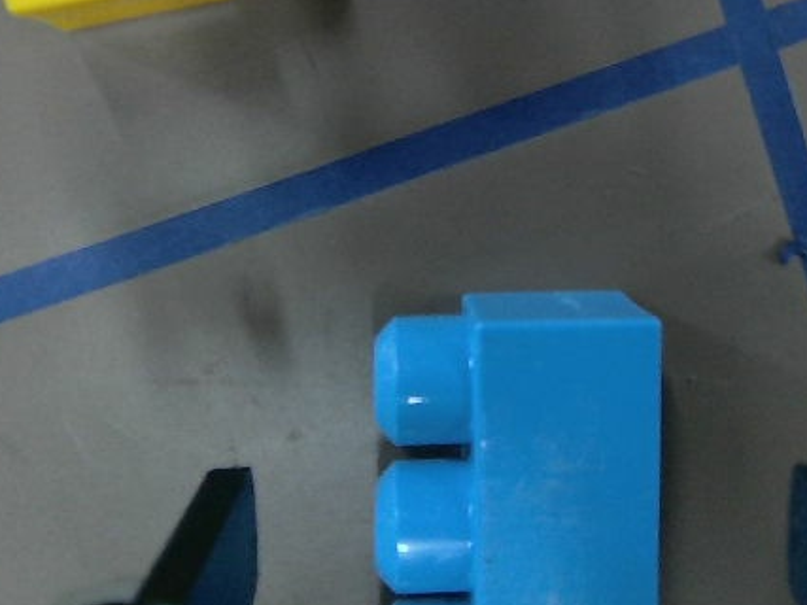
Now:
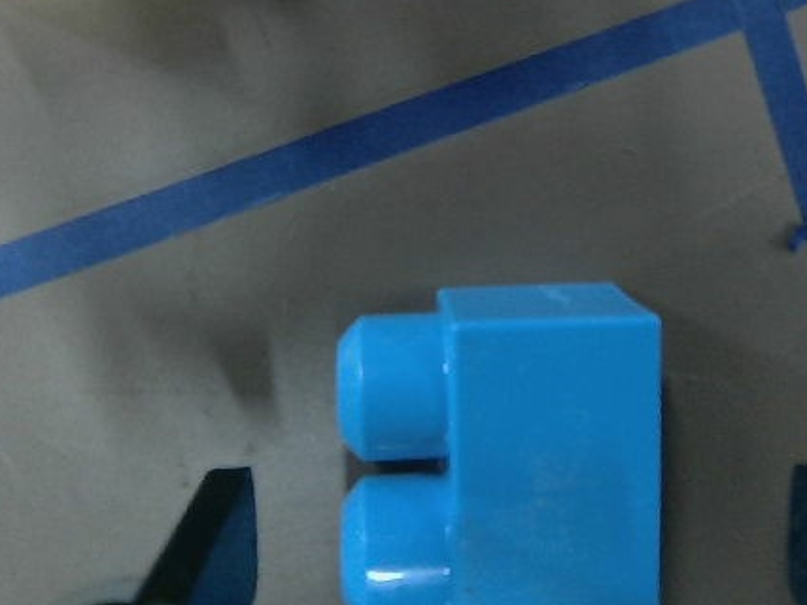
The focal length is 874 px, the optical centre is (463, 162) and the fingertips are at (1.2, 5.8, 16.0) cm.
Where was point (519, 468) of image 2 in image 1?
[535, 453]
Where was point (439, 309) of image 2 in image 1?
[464, 311]
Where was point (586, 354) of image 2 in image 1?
[595, 353]
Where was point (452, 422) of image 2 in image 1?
[475, 412]
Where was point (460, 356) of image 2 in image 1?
[482, 353]
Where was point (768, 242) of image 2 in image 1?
[761, 256]
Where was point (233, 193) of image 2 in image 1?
[283, 206]
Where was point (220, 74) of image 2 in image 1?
[272, 101]
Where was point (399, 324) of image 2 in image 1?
[429, 324]
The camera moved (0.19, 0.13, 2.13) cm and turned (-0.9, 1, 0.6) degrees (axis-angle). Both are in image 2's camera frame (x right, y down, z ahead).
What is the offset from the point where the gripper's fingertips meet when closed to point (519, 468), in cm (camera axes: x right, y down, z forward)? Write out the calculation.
Match in image 1: (535, 453)
Lens distortion: small
Corrected for the turn = (535, 453) rotated by (0.9, -1, -0.6) degrees = (522, 437)
Shift in y = 437 - 468 = -31 px
Pixels from centre = 437 - 162 = 275 px
Depth = (focal length × move down - pixels from centre × move ahead) / shift = (874 × 0.13 - 275 × 2.13) / (-31) = (113.62 - 585.75) / (-31) = -472.13 / (-31) = 15.2 cm
Right of the camera = (x - centre x) × depth / focal length = (519 - 463) × 15.2 / 874 = 1.0 cm
Down from the camera = (y - centre y) × depth / focal length = (468 - 162) × 15.2 / 874 = 5.3 cm
Offset = (right, down, depth) - fingertips = (1.0, 5.3, 15.2) - (1.2, 5.8, 16.0) = (-0.2, -0.5, -0.8) cm
Between the fingers? yes
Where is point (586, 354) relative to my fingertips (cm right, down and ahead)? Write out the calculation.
Match in image 1: (595, 353)
Lens distortion: small
Corrected for the turn = (595, 353) rotated by (0.9, -1, -0.6) degrees = (581, 337)
Shift in y = 337 - 354 = -17 px
Pixels from centre = 337 - 162 = 175 px
Depth = (focal length × move down - pixels from centre × move ahead) / shift = (874 × 0.13 - 175 × 2.13) / (-17) = (113.62 - 372.75) / (-17) = -259.13 / (-17) = 15.2 cm
Right of the camera = (x - centre x) × depth / focal length = (586 - 463) × 15.2 / 874 = 2.1 cm
Down from the camera = (y - centre y) × depth / focal length = (354 - 162) × 15.2 / 874 = 3.3 cm
Offset = (right, down, depth) - fingertips = (2.1, 3.3, 15.2) - (1.2, 5.8, 16.0) = (0.9, -2.5, -0.8) cm
Between the fingers? no
